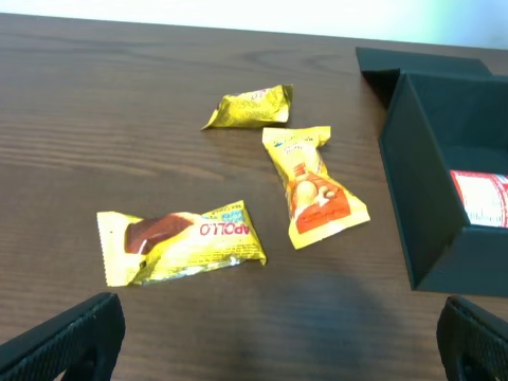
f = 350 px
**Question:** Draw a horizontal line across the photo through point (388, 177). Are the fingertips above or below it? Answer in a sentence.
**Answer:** In the photo, the fingertips are below point (388, 177).

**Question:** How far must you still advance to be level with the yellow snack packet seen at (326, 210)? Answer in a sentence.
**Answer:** The forward offset of the yellow snack packet seen at (326, 210) from the gripper's fingertips along the approach axis is 0.169 meters.

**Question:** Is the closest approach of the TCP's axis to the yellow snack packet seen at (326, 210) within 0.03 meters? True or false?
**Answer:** false

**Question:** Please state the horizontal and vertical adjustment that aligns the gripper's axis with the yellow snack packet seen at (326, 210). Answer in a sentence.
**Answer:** The alignment correction needed for the yellow snack packet seen at (326, 210) in the gripper's frame is 0.039 meters right and 0.062 meters down.

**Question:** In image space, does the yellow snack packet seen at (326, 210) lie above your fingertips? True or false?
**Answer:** True.

